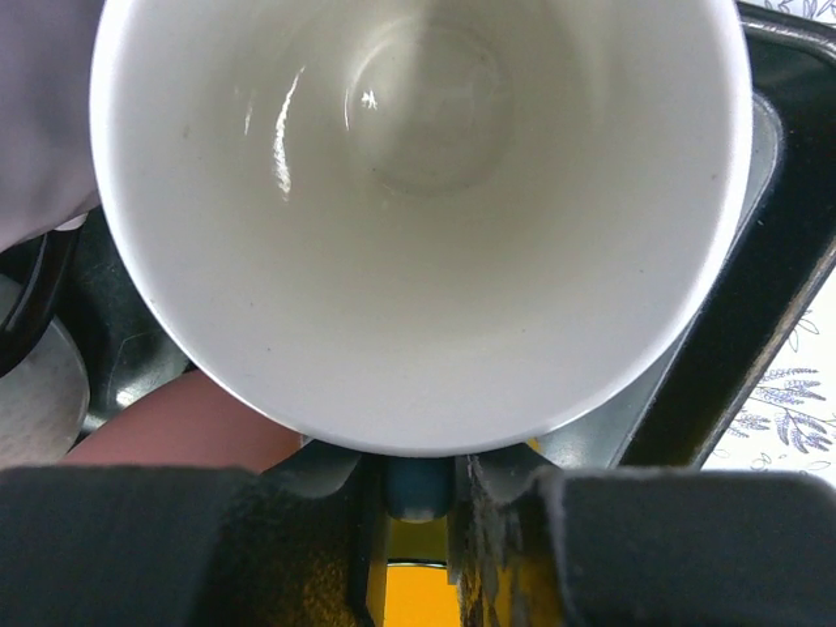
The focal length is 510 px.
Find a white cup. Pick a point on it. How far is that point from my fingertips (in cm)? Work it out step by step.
Where the fingertips would meet: at (420, 383), depth: about 14.9 cm
White cup: at (422, 222), depth: about 12.9 cm
Forward = object depth - fingertip depth = 12.9 - 14.9 = -2.0 cm
Right of the fingertips: about 0.1 cm
Down from the fingertips: about -4.3 cm
Total distance = sqrt(forward^2 + right^2 + down^2) = sqrt((-2.0)^2 + 0.1^2 + (-4.3)^2) = 4.7 cm
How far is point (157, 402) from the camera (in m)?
0.17
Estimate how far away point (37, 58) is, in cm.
10.2
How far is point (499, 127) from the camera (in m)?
0.13
